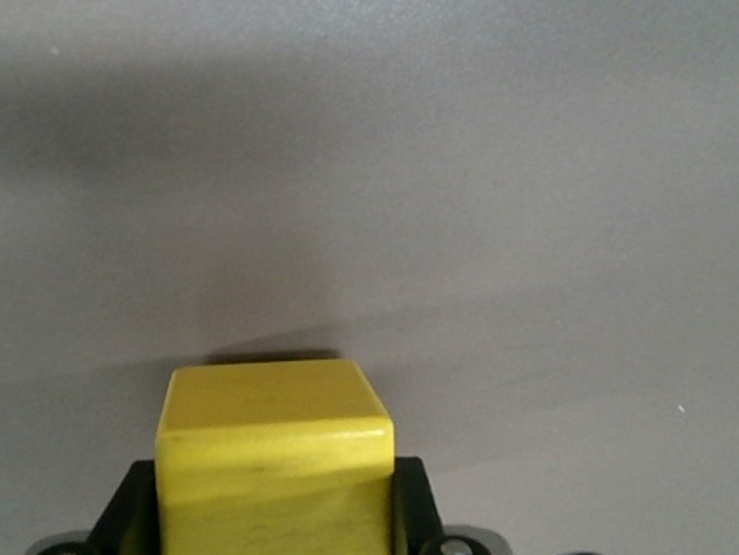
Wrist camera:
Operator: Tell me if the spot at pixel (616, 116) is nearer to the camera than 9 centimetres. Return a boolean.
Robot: False
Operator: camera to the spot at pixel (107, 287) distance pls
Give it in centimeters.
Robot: 17.7 centimetres
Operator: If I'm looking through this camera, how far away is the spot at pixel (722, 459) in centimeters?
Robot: 23.5 centimetres
